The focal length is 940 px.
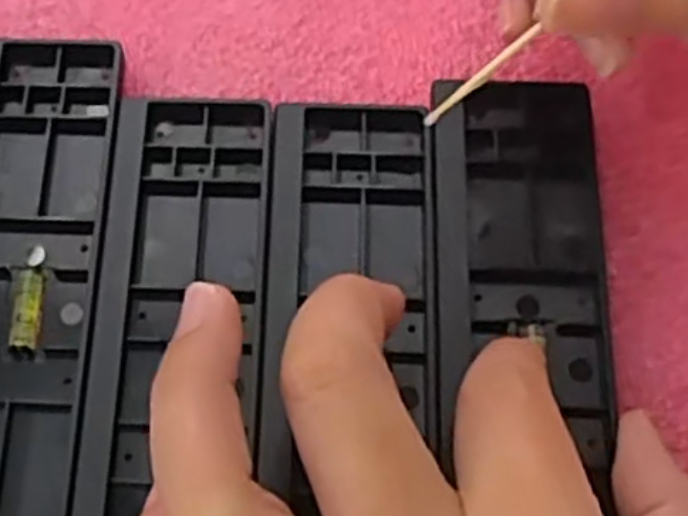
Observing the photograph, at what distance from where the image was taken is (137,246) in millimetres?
244

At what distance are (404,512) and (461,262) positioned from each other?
100 millimetres

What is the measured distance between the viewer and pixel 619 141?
268mm

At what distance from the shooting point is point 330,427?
0.16 metres

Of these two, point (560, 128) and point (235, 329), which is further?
point (560, 128)

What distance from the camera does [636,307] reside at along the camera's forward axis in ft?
0.82

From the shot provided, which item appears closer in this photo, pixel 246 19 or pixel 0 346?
pixel 0 346

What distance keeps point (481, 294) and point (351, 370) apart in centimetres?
8.7

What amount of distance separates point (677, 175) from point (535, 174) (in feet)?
0.13

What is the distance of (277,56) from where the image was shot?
274 mm

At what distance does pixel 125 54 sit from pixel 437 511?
17.0 cm

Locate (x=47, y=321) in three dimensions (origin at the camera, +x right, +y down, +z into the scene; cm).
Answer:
(-7.6, 1.6, 23.4)

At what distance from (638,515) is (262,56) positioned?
0.16 metres

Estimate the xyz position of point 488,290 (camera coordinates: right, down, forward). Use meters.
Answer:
(0.037, 0.009, 0.246)

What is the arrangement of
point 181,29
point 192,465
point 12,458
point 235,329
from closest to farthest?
point 192,465
point 235,329
point 12,458
point 181,29

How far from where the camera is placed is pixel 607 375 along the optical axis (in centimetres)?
23.9

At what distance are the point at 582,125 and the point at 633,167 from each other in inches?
0.72

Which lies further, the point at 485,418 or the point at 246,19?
the point at 246,19

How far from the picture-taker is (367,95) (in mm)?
271

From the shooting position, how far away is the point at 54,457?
0.22m

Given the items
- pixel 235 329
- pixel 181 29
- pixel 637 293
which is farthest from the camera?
pixel 181 29

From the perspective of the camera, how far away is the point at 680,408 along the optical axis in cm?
23.9

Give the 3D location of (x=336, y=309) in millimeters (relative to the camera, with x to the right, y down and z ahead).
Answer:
(-2, 10, 183)
